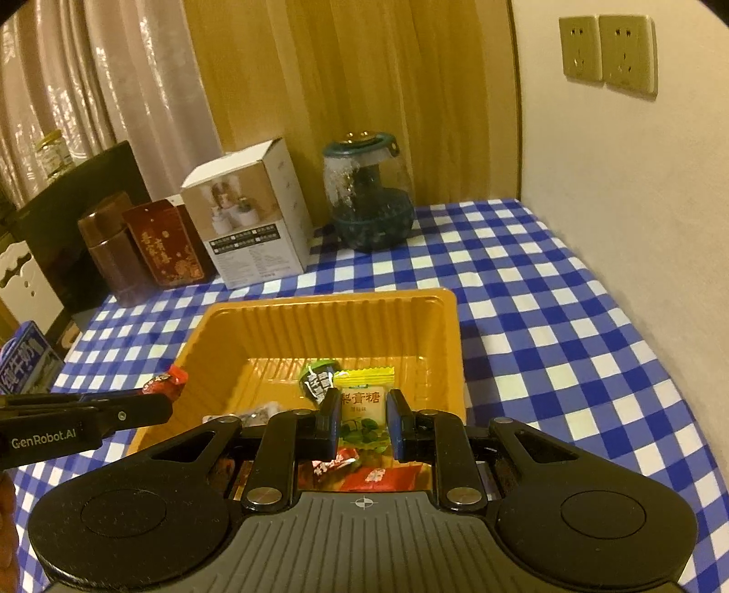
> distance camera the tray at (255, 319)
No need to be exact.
Approximately 0.36 meters.
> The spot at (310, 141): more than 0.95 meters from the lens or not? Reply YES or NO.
NO
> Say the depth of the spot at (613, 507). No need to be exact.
Depth: 0.04 meters.
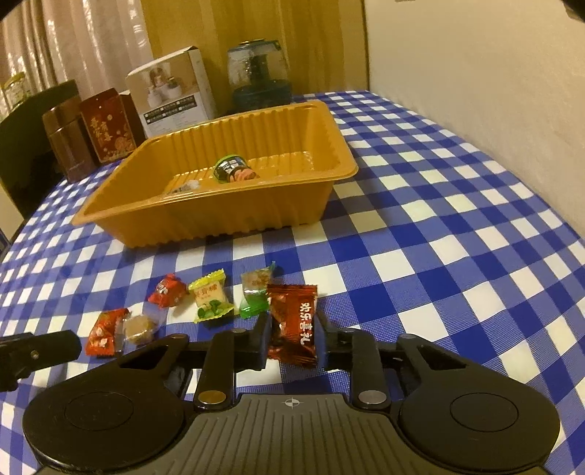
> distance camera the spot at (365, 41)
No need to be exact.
Approximately 0.51 meters.
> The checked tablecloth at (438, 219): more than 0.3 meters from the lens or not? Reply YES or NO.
NO
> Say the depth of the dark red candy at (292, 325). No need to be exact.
Depth: 0.14 meters.
